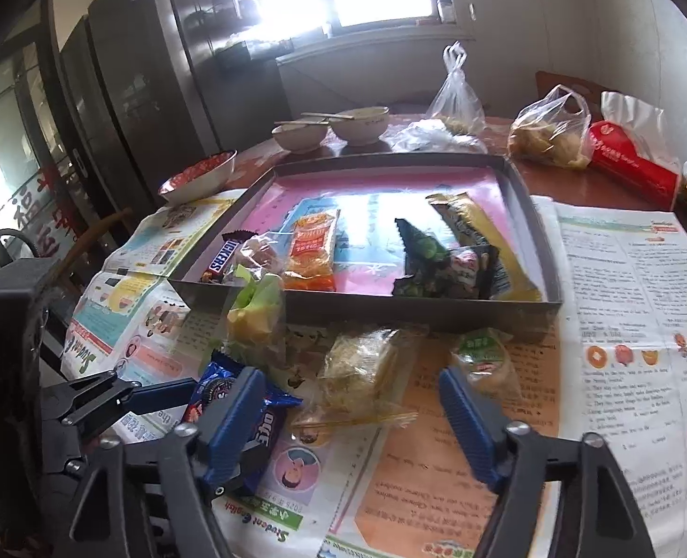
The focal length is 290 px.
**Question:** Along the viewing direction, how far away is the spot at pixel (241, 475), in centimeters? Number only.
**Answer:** 11.5

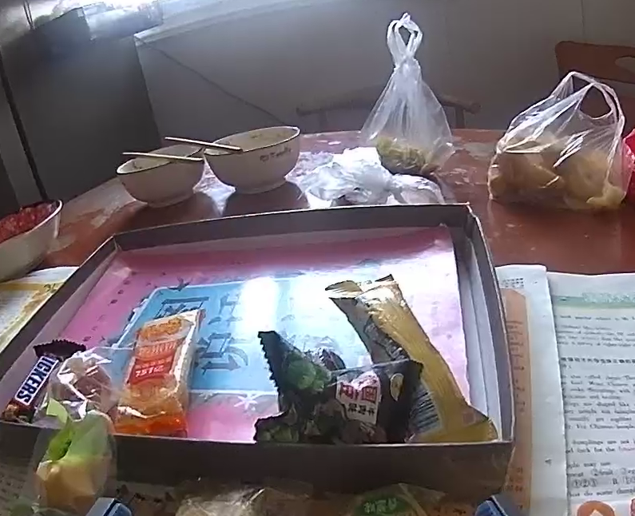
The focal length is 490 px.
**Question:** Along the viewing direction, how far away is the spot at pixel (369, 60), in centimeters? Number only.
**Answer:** 129.5

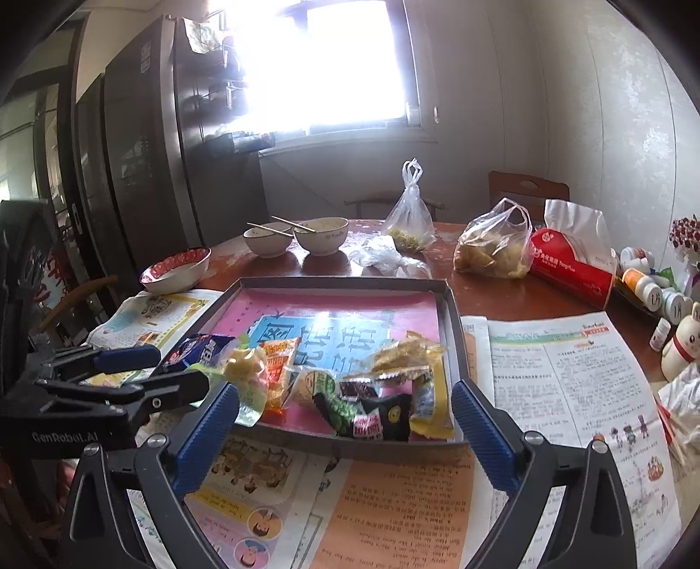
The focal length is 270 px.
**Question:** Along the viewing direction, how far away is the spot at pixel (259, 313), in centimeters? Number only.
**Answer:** 35.5

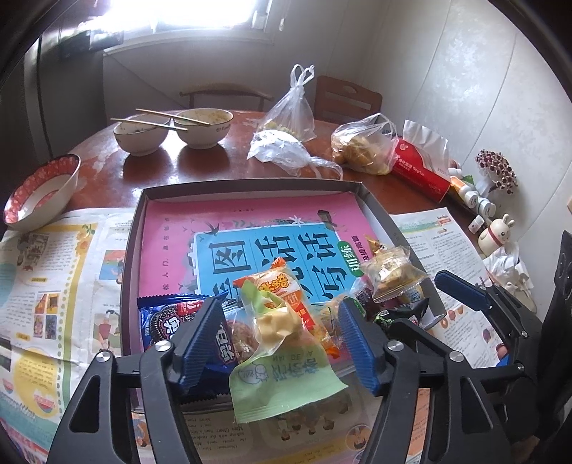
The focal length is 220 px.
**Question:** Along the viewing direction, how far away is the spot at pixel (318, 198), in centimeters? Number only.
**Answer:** 30.8

